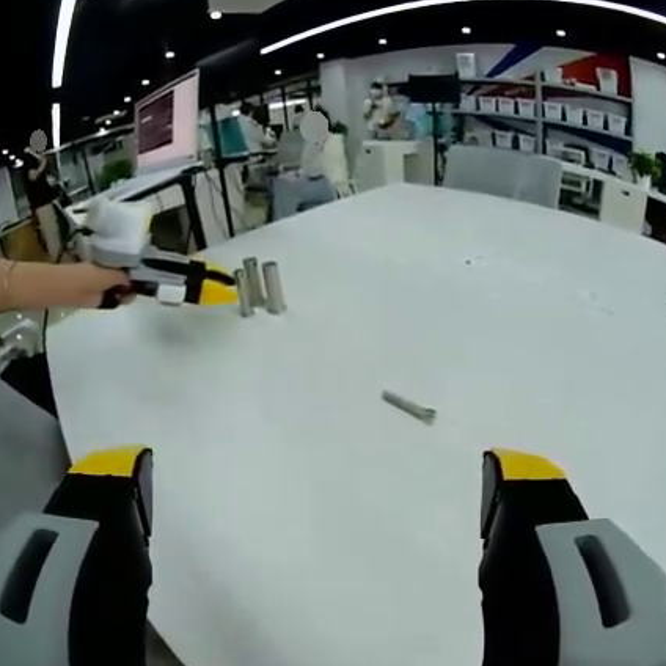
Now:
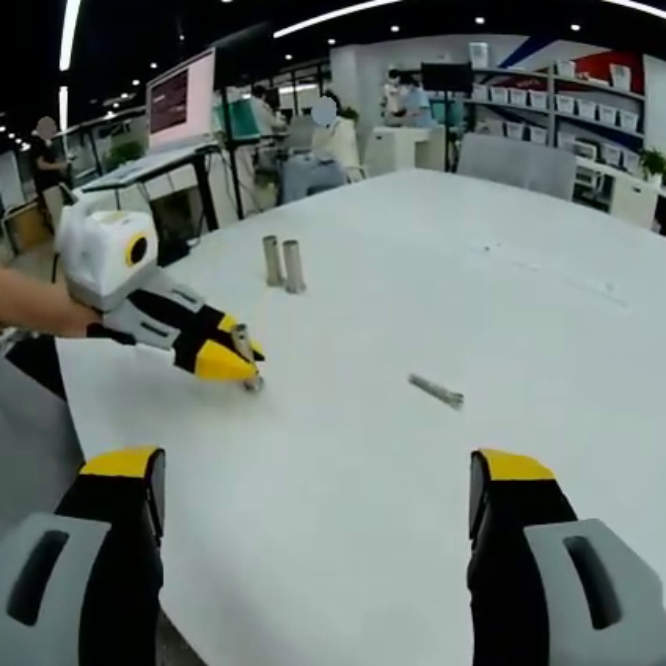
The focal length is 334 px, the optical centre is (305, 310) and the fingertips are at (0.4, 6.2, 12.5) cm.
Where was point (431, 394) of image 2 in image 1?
[404, 410]
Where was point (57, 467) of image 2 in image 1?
[50, 483]
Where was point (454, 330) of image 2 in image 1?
[432, 346]
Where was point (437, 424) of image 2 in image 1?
[411, 441]
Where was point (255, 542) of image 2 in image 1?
[237, 551]
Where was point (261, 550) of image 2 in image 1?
[243, 558]
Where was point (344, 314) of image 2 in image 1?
[323, 334]
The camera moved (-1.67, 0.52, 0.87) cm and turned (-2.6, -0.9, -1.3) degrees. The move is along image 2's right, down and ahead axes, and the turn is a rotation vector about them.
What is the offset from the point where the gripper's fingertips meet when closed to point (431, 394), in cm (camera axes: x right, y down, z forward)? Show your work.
Match in image 1: (404, 410)
Lens distortion: too large to triangulate
Depth ≈ 25.6 cm
Right of the camera ≈ 10.4 cm
Down from the camera ≈ 6.9 cm
From the fingertips = (right, down, depth) − fingertips = (10.4, 6.9, 25.6) − (0.4, 6.2, 12.5) = (10.0, 0.7, 13.1) cm
Would closing now pinch that exact spot? no
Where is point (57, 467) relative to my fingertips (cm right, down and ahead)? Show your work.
Match in image 1: (50, 483)
Lens distortion: too large to triangulate
Depth ≈ 21.4 cm
Right of the camera ≈ -22.4 cm
Down from the camera ≈ 14.2 cm
From the fingertips = (right, down, depth) − fingertips = (-22.4, 14.2, 21.4) − (0.4, 6.2, 12.5) = (-22.8, 8.0, 8.9) cm
Would closing now pinch that exact spot? no
